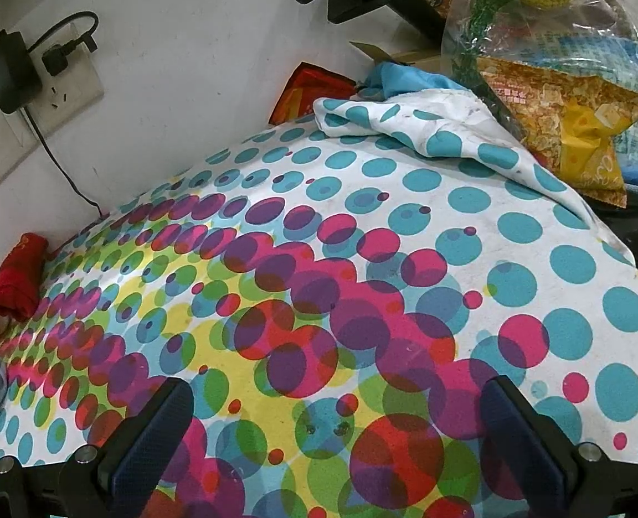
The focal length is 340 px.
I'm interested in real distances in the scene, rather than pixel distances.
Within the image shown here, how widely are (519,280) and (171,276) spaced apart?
201 mm

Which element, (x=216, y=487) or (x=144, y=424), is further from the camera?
(x=216, y=487)

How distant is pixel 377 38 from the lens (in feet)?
0.987

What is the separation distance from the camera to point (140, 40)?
230mm

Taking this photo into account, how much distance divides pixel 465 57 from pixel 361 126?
12.0cm

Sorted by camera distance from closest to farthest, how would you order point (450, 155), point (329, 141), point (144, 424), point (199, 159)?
point (144, 424) → point (450, 155) → point (329, 141) → point (199, 159)

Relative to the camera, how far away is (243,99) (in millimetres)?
305

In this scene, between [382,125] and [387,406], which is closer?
[387,406]

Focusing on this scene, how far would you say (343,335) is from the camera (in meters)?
0.144

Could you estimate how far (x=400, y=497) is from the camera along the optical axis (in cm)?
9.1

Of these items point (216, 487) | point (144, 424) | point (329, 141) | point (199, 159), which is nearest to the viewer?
point (144, 424)

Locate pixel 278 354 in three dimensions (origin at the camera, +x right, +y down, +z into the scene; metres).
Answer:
(-0.018, 0.042, 0.146)

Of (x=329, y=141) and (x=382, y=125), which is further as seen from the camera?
(x=329, y=141)

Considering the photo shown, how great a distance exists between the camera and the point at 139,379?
0.159m

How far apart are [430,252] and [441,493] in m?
0.110

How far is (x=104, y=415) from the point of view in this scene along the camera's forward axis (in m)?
0.148

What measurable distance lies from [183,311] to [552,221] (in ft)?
0.692

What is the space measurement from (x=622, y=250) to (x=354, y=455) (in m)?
0.171

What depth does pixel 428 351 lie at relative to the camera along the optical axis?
4.97 inches

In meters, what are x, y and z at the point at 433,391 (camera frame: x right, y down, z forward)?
(0.042, 0.049, 0.115)

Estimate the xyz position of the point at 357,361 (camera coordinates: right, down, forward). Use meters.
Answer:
(0.015, 0.041, 0.133)

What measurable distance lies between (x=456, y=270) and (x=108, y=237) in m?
0.300

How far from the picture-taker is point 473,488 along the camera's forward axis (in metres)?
0.085
